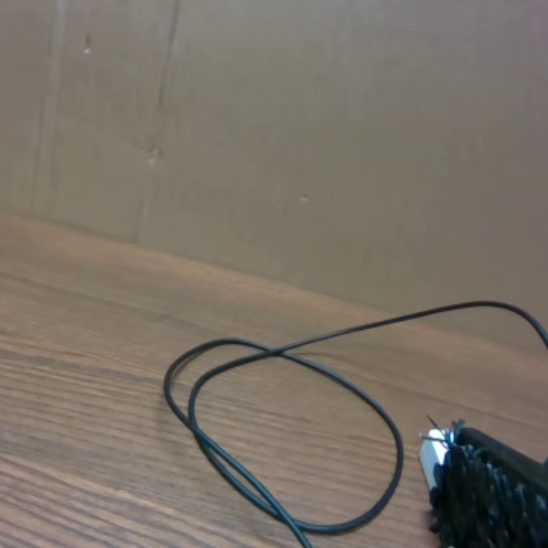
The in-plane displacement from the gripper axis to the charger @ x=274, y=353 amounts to 6.2 cm to the right and 20.1 cm down.
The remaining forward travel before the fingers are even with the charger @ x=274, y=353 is 33.4 cm.
